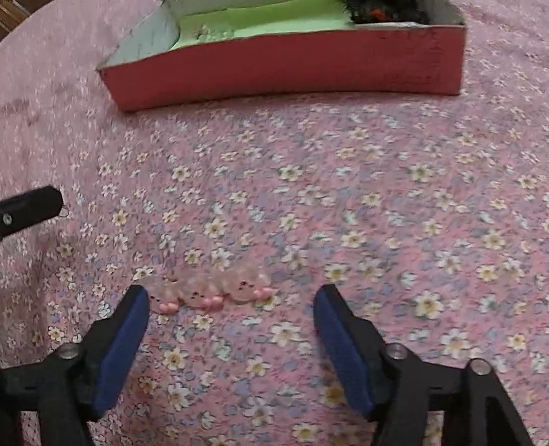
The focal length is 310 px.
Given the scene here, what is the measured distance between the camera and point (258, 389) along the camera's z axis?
0.11 metres

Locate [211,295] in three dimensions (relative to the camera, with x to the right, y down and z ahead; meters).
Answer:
(-0.027, 0.032, 0.133)

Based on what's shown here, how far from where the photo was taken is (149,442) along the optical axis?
0.10 m

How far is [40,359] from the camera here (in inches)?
5.13

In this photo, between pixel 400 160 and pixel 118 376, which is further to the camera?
pixel 400 160

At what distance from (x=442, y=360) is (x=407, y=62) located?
0.531ft

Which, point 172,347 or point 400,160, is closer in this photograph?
point 172,347

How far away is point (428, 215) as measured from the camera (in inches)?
5.13

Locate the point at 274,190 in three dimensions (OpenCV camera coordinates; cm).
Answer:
(0.0, -1.6, 15.7)

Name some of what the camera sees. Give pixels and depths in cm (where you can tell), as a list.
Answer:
- pink box [280,76]: 18.5 cm
- pink bead bracelet [214,290]

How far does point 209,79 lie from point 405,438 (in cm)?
21.4

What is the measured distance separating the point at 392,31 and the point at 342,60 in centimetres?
3.7

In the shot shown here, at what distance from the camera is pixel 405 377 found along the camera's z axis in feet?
0.22

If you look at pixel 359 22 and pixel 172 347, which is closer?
pixel 172 347

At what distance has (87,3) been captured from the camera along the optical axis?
1.626ft

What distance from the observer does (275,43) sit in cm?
16.3

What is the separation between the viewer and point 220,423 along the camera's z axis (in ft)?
0.34
